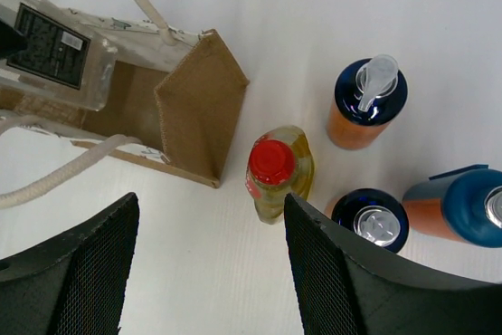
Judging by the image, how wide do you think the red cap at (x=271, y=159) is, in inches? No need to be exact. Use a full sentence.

The estimated width of the red cap at (x=271, y=159) is 1 inch.

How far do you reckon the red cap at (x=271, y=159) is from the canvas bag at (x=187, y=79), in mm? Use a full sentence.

From the red cap at (x=271, y=159) to the canvas bag at (x=187, y=79) it is 137 millimeters.

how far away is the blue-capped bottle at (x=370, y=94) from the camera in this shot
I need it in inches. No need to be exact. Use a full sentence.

The camera is separated from the blue-capped bottle at (x=370, y=94) by 9 inches.

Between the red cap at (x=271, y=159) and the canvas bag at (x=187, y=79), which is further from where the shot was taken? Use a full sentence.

Of the canvas bag at (x=187, y=79) and the red cap at (x=271, y=159), the one with the larger depth is the canvas bag.

